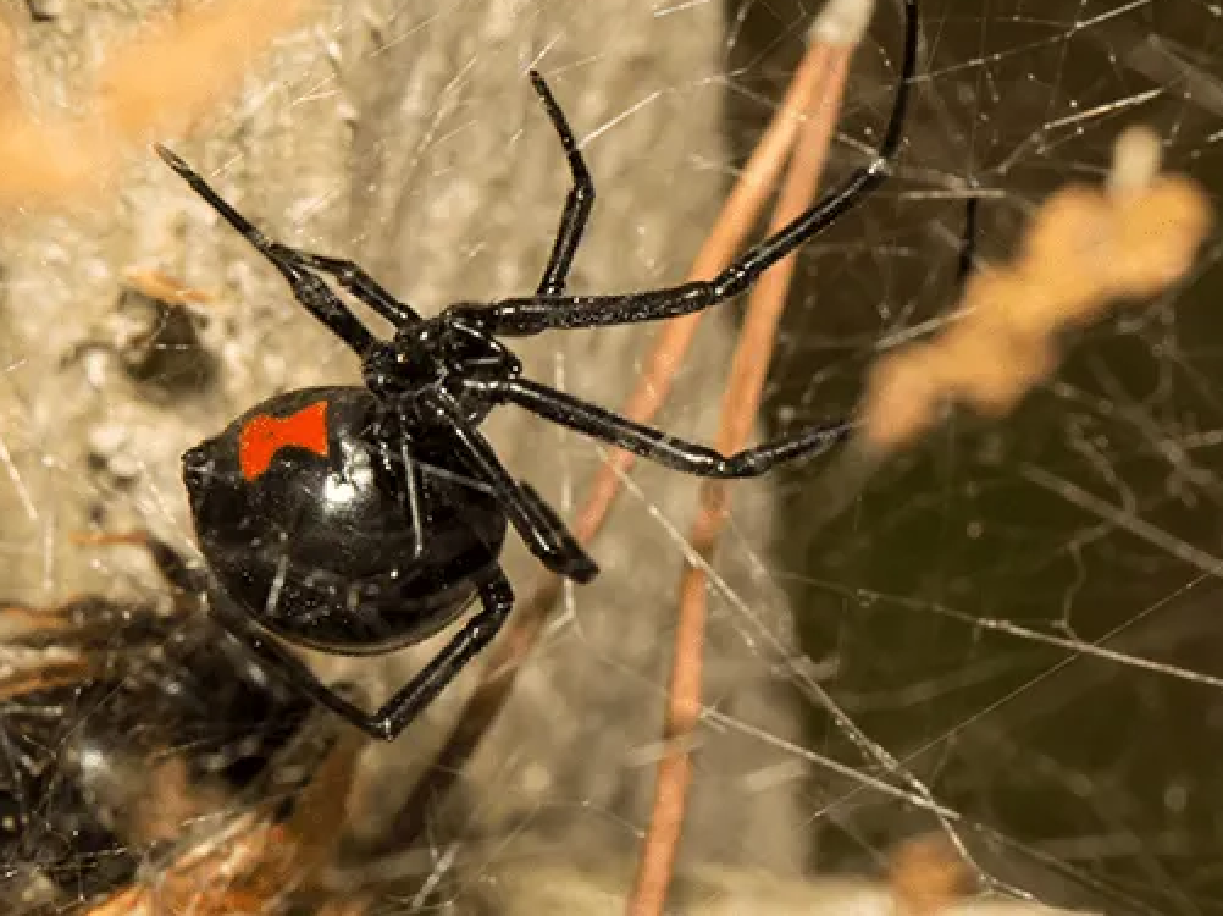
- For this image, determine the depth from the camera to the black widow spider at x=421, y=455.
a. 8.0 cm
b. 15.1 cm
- a
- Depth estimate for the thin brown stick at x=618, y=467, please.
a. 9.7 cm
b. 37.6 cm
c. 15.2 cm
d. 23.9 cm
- a
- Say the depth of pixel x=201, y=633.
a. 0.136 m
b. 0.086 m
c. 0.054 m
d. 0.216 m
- b
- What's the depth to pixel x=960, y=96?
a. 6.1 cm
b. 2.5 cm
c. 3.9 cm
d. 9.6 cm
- d
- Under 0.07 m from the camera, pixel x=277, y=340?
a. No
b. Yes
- a
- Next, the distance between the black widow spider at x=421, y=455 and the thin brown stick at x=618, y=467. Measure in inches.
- 0.7 in
